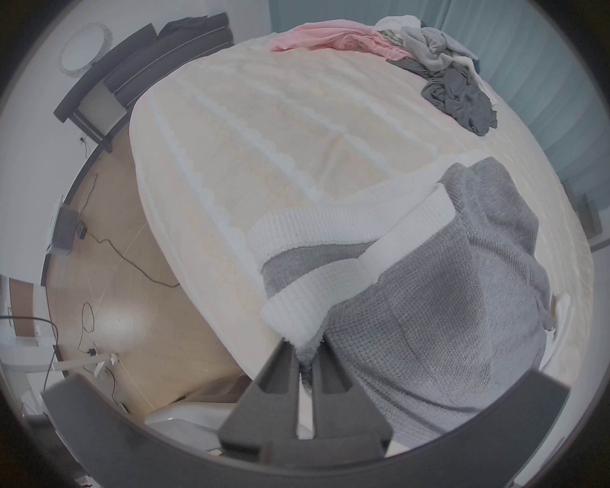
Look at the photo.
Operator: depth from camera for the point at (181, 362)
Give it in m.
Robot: About 0.477 m.
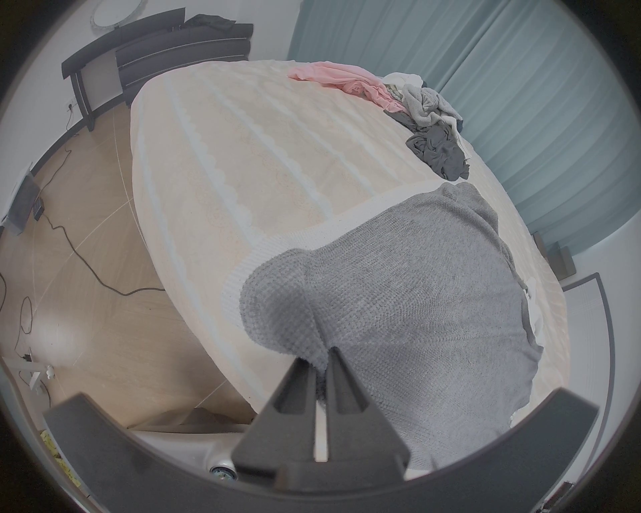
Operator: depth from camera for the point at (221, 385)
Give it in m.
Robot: About 0.391 m.
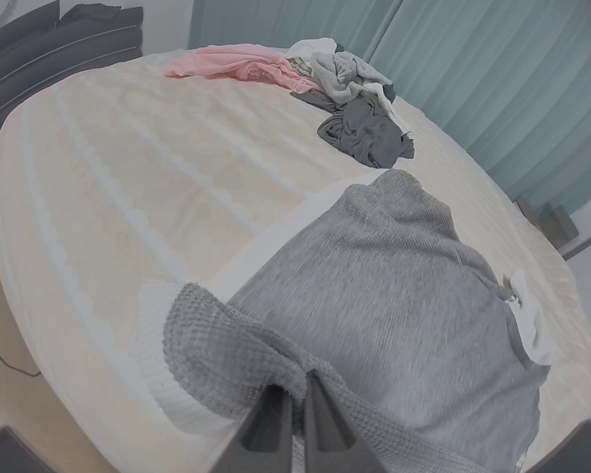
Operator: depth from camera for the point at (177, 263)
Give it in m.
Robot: About 0.154 m.
